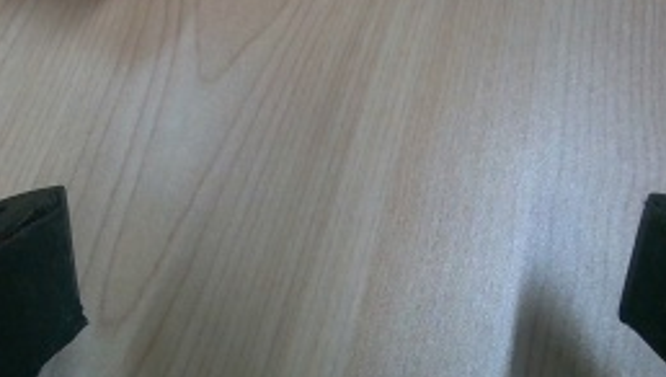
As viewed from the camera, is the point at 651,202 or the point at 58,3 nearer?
the point at 651,202

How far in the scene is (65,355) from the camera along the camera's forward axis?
0.10 meters

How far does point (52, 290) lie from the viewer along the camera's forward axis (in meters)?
0.08

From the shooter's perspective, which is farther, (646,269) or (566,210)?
(566,210)

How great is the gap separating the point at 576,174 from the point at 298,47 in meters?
0.07

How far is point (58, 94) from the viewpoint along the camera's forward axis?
0.422 feet

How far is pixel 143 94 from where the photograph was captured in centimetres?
12.9

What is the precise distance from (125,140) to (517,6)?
99 millimetres

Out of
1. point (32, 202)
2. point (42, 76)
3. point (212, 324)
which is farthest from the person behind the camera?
point (42, 76)

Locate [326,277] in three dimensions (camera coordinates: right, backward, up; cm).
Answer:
(-0.2, -11.3, -1.8)

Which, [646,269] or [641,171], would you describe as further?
[641,171]

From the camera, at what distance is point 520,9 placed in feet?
0.46

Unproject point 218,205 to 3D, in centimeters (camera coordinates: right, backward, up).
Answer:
(-2.5, -11.8, -0.4)

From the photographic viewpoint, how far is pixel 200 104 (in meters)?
0.13

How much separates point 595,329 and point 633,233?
2.3cm

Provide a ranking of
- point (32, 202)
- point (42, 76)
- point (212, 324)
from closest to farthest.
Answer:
point (32, 202) < point (212, 324) < point (42, 76)

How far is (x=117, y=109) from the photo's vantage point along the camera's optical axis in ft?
0.42

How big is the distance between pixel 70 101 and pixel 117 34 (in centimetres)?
2.1

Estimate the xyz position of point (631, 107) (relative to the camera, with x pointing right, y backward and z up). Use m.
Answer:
(0.067, -0.130, 0.018)

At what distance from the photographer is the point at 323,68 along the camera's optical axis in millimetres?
132

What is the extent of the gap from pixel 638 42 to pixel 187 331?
0.12 meters

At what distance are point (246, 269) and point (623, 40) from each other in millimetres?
103

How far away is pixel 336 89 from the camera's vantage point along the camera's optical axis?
0.13 metres
